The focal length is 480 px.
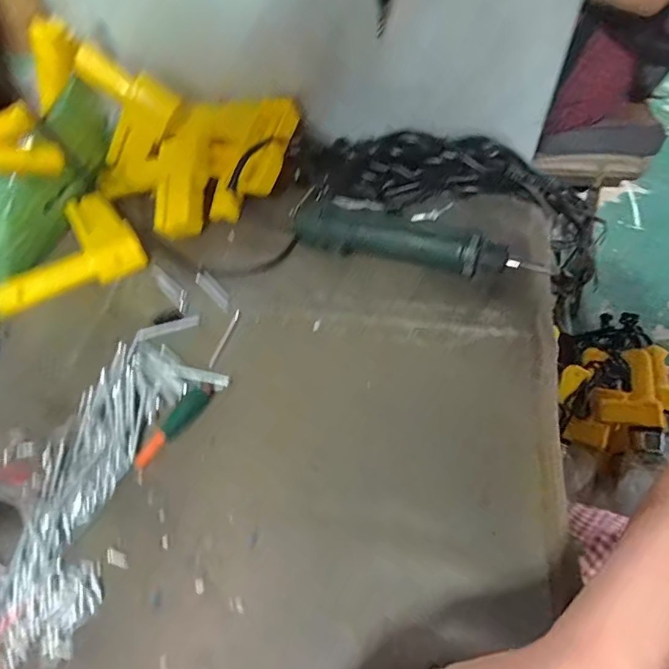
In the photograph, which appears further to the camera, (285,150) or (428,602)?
(285,150)

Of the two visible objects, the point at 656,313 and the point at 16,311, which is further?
the point at 656,313

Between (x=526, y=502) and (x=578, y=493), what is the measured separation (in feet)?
2.296

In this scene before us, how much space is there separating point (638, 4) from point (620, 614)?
0.979 m

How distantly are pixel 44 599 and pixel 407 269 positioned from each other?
0.373 meters

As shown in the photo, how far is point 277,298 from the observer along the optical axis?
44.4cm

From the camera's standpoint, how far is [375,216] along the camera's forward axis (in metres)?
0.468

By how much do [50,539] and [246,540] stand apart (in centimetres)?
13.4

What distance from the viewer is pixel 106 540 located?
0.323m

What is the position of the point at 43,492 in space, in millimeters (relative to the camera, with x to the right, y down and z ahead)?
(-210, 114, 343)

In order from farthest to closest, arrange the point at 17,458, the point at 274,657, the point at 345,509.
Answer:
the point at 17,458 > the point at 345,509 > the point at 274,657

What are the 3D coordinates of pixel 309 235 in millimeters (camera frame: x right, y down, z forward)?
(-25, -102, 487)

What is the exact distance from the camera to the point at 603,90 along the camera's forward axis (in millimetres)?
1045

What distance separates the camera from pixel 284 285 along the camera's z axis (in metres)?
0.453

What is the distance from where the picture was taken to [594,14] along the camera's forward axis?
2.752 feet

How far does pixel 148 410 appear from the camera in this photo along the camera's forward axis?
38.0 centimetres

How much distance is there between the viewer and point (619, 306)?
4.377 feet

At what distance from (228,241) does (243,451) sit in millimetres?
247

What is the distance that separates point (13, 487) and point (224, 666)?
20.3 centimetres

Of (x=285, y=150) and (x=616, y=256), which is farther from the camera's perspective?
(x=616, y=256)

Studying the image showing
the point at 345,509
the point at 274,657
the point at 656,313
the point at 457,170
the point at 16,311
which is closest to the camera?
the point at 274,657

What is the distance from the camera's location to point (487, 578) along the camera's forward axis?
295mm

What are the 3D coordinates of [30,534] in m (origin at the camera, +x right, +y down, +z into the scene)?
(-0.208, 0.137, 0.327)
